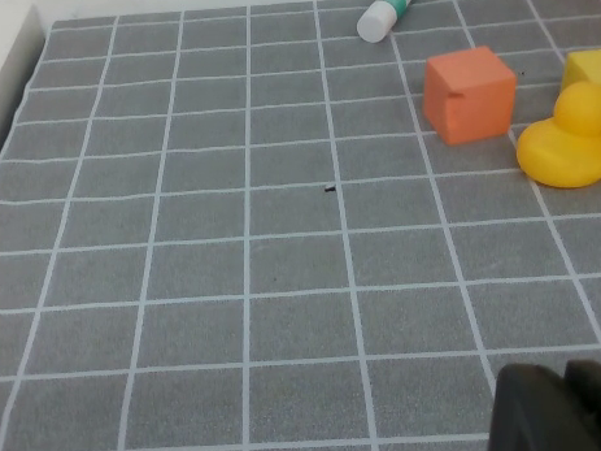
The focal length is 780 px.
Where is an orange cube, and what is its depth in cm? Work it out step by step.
Position in the image: (469, 96)
Opposite edges: (423, 104), (515, 87)
Size in the image = √((515 - 423)² + (104 - 87)²) = 94 px
True size ≈ 5.6 cm
Depth = focal length × true size / size in the image = 780 × 5.6 / 94 = 46.5 cm
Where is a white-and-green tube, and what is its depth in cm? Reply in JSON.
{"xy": [391, 4], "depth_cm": 57.7}
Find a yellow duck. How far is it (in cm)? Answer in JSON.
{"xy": [569, 137], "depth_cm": 41.3}
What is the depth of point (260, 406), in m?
0.332
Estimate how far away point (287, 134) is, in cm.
48.9
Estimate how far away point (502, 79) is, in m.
0.437
